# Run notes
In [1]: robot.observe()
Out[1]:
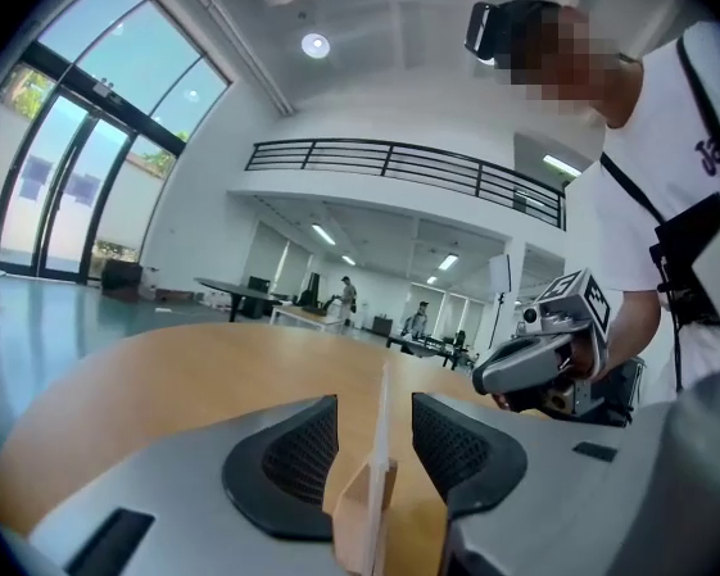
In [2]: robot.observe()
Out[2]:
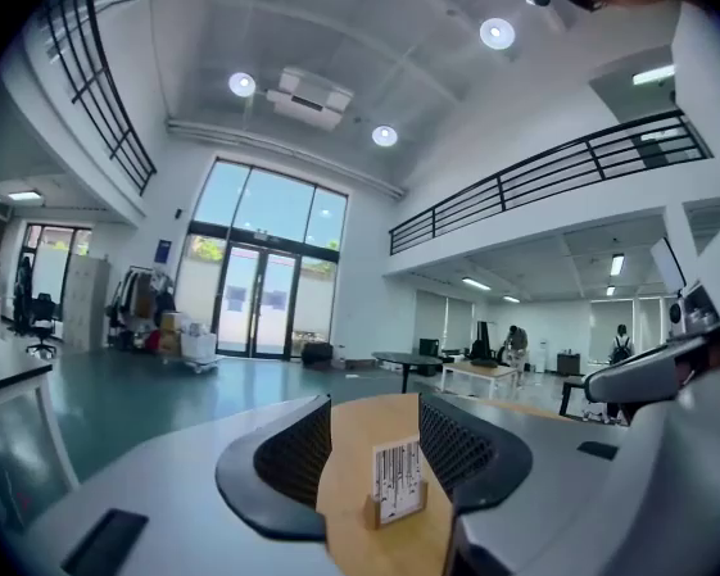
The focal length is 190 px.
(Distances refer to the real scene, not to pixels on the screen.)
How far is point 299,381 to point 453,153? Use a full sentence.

Point 299,381 and point 453,153 are 5.16 metres apart.

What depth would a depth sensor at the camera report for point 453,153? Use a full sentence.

The camera sees point 453,153 at a depth of 3.36 metres.

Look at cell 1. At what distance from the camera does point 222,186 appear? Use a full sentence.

From the lens, point 222,186 is about 3.21 metres away.

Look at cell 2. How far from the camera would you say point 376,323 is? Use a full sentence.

The estimated depth of point 376,323 from the camera is 4.60 metres.

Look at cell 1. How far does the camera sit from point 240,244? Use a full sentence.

The range from the camera to point 240,244 is 4.07 metres.

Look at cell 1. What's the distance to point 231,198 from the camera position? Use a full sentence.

Relative to the camera, point 231,198 sits at a depth of 3.49 metres.

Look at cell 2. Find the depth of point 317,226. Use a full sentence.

From where the picture was taken, point 317,226 is about 4.48 metres away.

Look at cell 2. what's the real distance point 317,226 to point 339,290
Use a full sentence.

distance from point 317,226 to point 339,290 is roughly 1.61 metres

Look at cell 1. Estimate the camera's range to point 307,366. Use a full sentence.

By my estimate, point 307,366 is 0.42 metres from the camera.

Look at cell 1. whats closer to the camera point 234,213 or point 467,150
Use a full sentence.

Of the two, point 234,213 and point 467,150, the one nearest the camera is point 467,150.

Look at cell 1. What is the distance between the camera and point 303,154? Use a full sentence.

Point 303,154 has a depth from the camera of 3.15 metres.

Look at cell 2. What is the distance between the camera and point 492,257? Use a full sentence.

The depth of point 492,257 is 3.21 metres.

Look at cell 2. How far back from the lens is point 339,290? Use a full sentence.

Measured from the camera, point 339,290 is 4.32 metres away.

